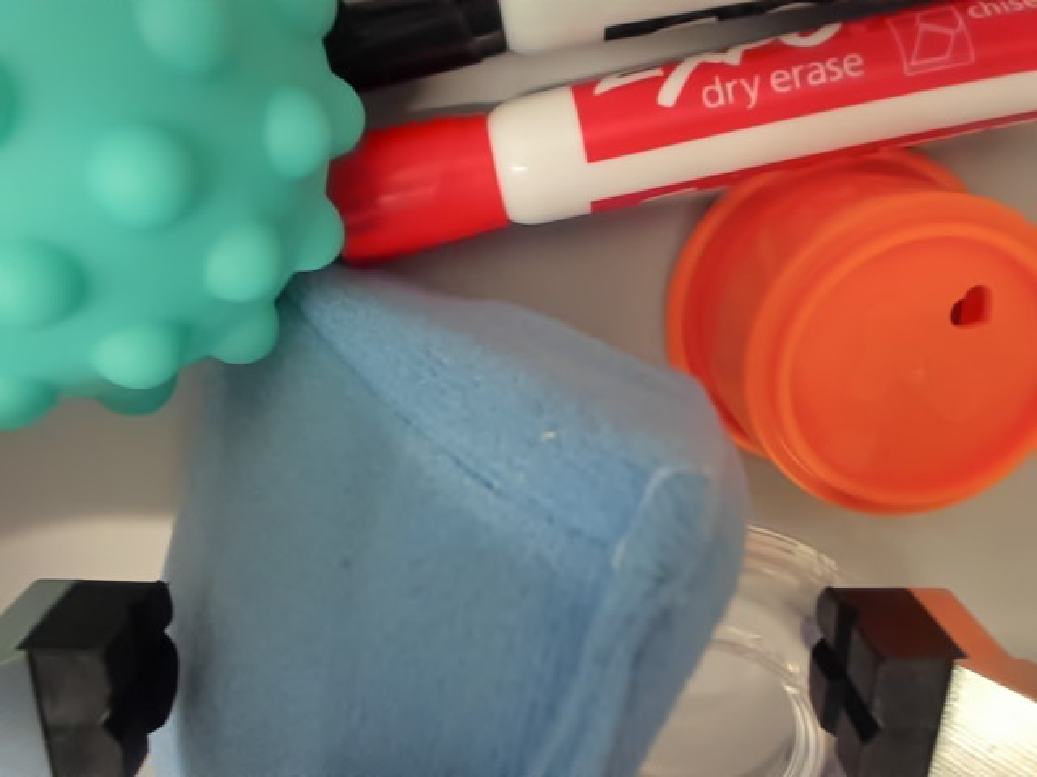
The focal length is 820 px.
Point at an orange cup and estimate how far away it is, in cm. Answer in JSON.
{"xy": [851, 314], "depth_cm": 9.7}
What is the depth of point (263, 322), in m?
0.092
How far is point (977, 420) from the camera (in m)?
0.102
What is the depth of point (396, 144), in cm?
10.7
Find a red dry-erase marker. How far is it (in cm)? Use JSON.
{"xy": [948, 68], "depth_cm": 10.3}
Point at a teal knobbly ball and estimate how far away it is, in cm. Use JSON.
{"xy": [174, 128], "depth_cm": 7.2}
